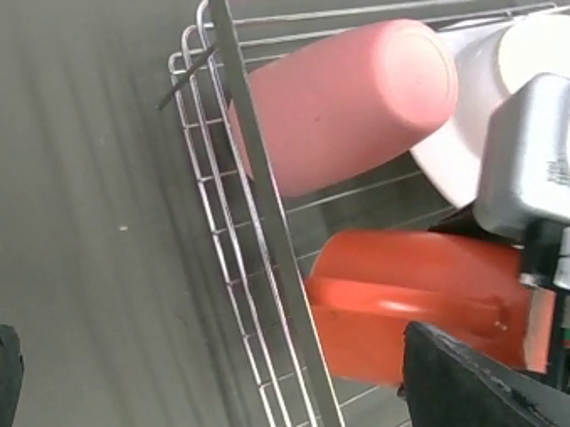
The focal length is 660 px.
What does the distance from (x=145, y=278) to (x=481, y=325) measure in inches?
6.97

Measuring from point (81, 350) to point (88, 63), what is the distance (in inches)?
6.23

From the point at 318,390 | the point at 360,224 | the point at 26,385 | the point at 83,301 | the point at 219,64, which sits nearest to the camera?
the point at 318,390

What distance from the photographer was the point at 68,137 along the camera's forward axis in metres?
0.346

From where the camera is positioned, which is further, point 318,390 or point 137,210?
point 137,210

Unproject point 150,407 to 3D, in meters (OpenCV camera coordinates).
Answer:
(-0.074, 0.107, 0.348)

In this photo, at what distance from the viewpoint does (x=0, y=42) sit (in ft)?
1.095

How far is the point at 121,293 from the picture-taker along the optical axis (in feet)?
1.146

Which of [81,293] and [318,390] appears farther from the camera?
[81,293]

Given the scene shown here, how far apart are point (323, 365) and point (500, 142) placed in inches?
5.22

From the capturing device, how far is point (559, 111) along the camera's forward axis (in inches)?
7.11

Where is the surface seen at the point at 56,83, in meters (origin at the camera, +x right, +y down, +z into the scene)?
(-0.124, -0.071, 0.348)

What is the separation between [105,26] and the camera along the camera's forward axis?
370 millimetres

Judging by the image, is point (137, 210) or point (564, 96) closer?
point (564, 96)

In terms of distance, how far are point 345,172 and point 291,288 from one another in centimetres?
8.8

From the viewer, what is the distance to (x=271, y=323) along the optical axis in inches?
15.80

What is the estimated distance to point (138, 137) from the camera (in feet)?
1.216

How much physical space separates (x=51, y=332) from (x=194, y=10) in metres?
0.211

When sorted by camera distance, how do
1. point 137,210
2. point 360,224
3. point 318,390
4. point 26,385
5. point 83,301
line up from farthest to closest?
point 360,224, point 137,210, point 83,301, point 26,385, point 318,390

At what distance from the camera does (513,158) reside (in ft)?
0.586

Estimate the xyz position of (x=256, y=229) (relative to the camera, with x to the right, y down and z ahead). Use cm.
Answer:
(-1.8, 1.0, 39.4)

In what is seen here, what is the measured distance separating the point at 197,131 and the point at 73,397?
0.556ft

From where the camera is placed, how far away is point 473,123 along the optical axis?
40.3 centimetres
